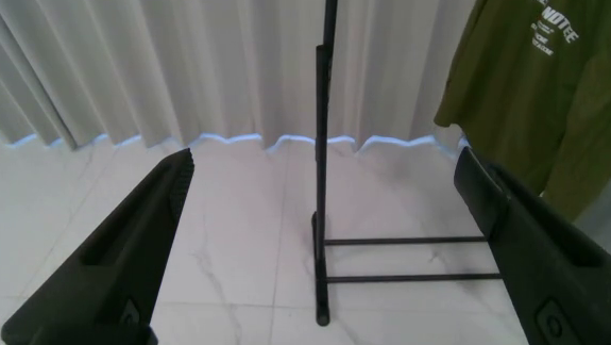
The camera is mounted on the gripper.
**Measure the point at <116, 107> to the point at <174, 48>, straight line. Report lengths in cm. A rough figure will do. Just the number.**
40

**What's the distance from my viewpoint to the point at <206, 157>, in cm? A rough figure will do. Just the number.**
158

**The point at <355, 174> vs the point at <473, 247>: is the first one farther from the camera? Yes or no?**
yes

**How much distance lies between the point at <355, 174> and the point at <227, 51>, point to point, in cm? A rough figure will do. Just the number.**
73

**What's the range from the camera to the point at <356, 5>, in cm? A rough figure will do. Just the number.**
121

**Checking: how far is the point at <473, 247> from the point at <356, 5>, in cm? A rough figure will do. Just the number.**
95

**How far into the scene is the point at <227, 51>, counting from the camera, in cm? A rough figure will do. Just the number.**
134

